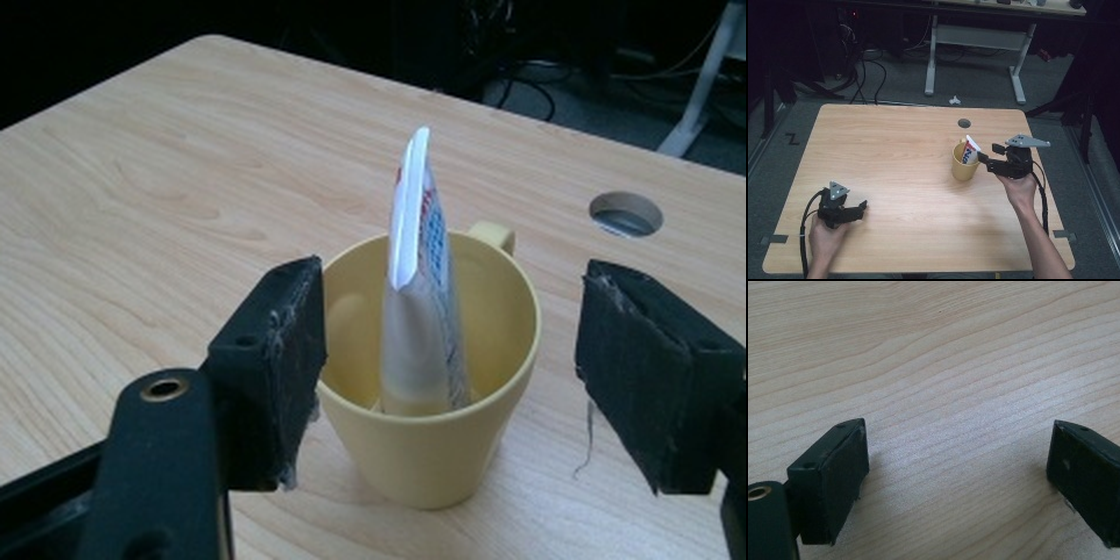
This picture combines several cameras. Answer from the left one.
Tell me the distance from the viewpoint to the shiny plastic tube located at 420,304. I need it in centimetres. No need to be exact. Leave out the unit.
12
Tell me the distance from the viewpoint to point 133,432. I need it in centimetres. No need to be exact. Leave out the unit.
6
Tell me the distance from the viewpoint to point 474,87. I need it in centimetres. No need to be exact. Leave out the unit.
171
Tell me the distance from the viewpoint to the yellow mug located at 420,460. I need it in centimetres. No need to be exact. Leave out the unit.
17
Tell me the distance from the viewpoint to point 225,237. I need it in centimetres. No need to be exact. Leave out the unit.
38
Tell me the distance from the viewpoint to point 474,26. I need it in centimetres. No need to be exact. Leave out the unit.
159
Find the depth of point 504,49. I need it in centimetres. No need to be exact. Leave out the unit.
168
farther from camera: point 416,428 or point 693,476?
point 416,428
